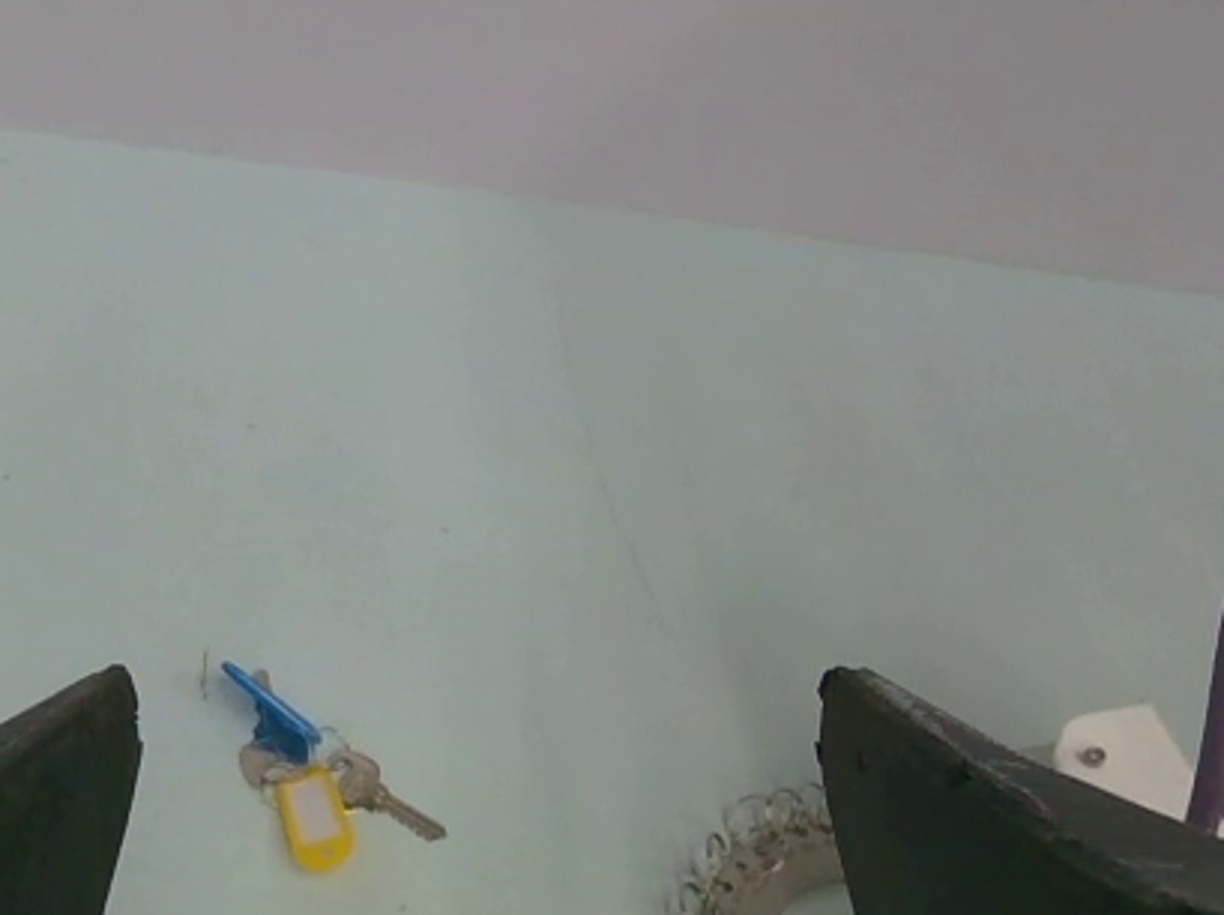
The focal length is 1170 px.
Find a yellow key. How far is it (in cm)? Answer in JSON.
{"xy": [318, 829], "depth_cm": 43.1}
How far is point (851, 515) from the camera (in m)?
0.617
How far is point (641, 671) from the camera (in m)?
0.523
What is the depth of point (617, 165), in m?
0.741
